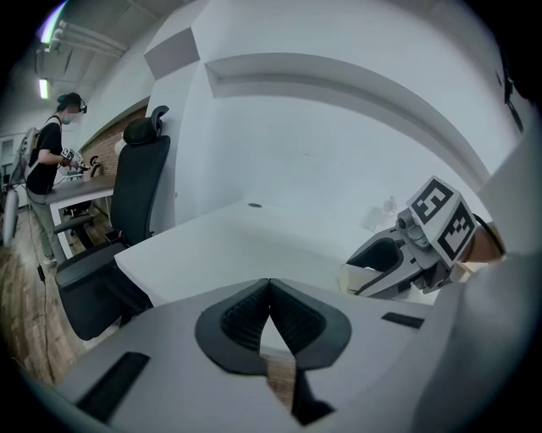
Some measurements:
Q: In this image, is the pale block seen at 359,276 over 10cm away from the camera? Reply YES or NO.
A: YES
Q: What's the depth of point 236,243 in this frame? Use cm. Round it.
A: 27cm
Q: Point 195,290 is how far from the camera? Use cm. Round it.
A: 14cm
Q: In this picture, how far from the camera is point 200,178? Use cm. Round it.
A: 69cm
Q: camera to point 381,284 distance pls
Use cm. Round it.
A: 12cm
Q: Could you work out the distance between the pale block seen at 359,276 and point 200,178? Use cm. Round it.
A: 83cm
